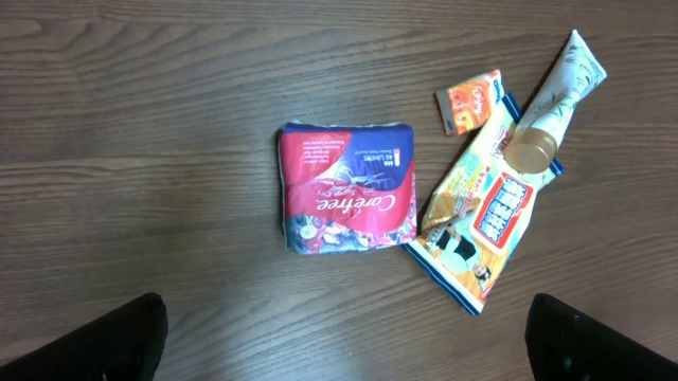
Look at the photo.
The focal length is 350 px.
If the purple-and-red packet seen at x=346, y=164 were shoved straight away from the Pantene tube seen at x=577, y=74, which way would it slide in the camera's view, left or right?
Left
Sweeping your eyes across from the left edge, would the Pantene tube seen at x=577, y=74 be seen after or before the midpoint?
After
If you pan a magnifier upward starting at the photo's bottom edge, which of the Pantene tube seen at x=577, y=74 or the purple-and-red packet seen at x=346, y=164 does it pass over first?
The purple-and-red packet
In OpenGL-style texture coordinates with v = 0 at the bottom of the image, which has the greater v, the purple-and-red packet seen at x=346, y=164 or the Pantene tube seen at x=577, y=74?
The Pantene tube
